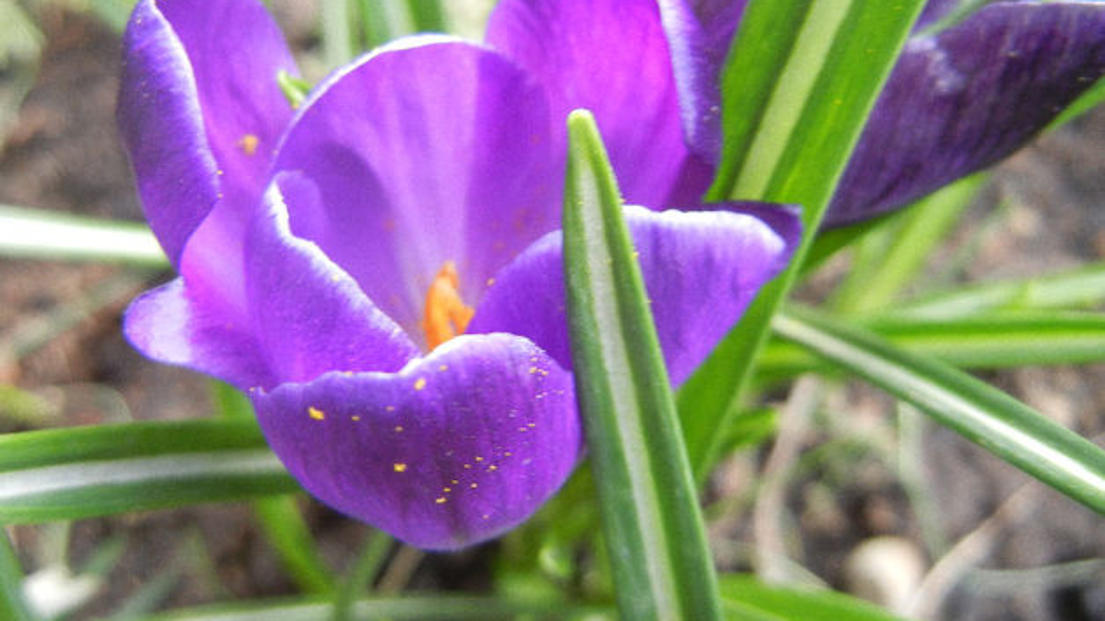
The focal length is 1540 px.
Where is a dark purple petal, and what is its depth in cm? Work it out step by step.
Position in the image: (431, 440)
Edges: (273, 447), (579, 430)
Apparent size = sqrt((579 - 273)^2 + (447 - 430)^2) = 306 px
Physical size ≈ 2.0 cm
Distance from the camera = focal length * physical size / apparent size = 1540 * 2.0 / 306 = 10.1 cm
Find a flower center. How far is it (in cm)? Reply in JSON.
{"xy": [444, 308], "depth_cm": 13.0}
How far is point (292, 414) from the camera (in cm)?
10.2
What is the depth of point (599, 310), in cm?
9.9
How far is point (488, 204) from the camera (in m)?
0.130
